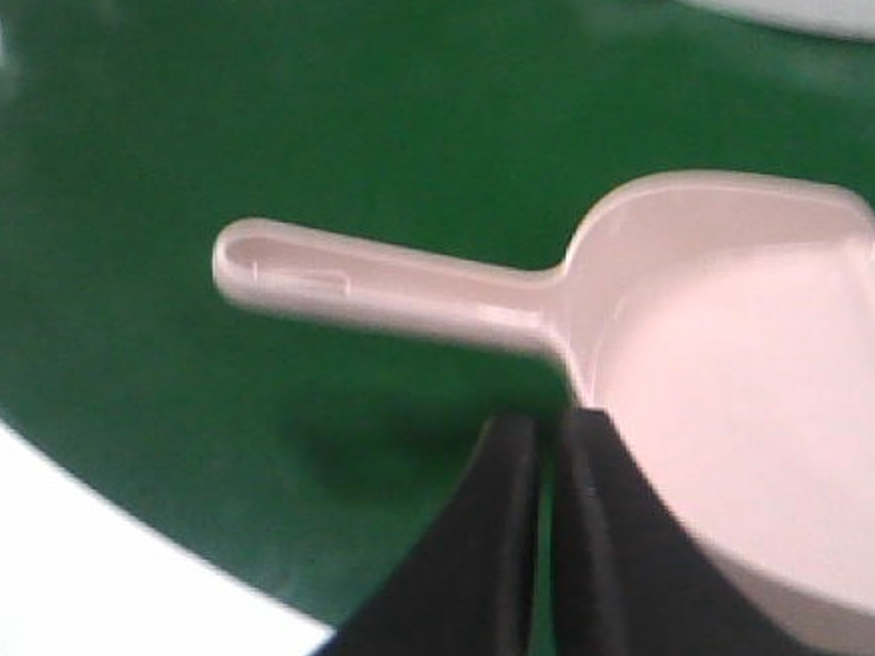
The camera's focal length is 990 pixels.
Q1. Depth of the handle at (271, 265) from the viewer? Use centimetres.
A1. Estimated at 34.8 centimetres.

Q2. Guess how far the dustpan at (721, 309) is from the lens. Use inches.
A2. 17.7 inches or so.

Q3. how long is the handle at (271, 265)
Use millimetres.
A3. I make the handle at (271, 265) about 115 millimetres.

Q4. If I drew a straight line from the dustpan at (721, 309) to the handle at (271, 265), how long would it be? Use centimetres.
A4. ~20.3 centimetres

